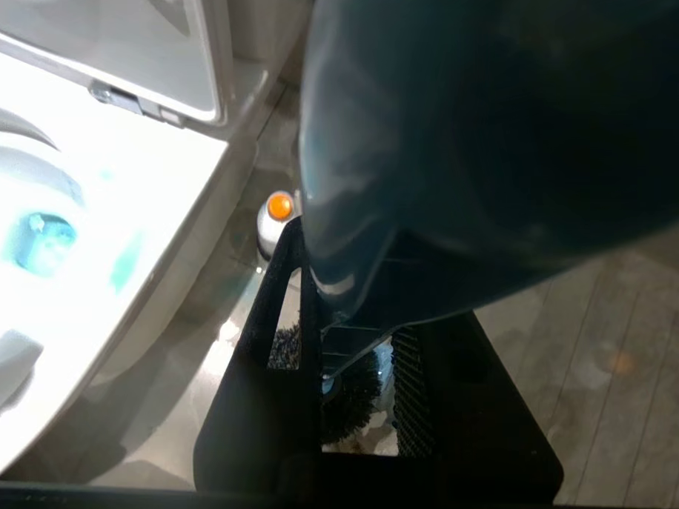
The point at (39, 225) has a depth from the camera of 60.1 centimetres.
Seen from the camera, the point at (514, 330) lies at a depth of 88.4 centimetres.
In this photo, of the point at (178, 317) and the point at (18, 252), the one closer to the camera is the point at (18, 252).
